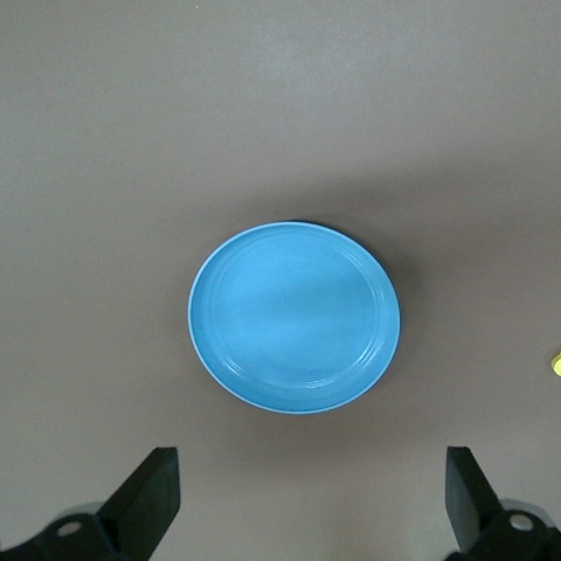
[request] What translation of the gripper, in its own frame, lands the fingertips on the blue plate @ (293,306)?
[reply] left 3.7cm, up 1.8cm and forward 27.5cm
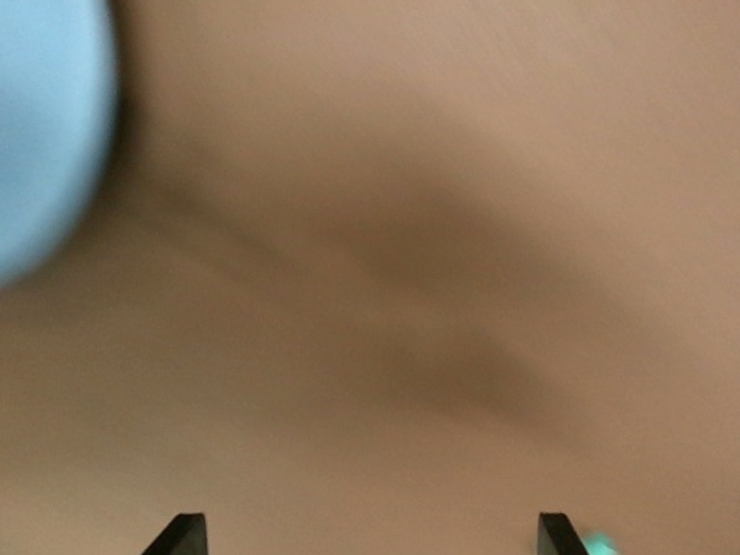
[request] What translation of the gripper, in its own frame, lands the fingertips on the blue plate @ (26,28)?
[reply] left 12.0cm, up 15.6cm and forward 3.8cm
